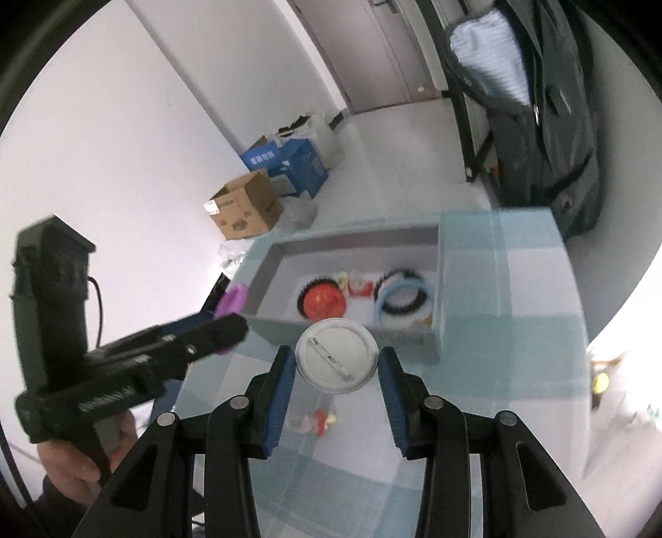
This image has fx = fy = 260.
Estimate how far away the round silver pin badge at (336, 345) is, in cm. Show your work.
Physical size: about 4.0 cm
Edge pixels: (336, 318), (336, 394)
Size in the image = 394 - 318 = 76 px
Distance from the camera = focal length * physical size / size in the image = 260 * 4.0 / 76 = 13.7 cm
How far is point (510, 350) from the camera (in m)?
0.165
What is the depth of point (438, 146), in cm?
116.2
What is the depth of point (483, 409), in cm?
15.1
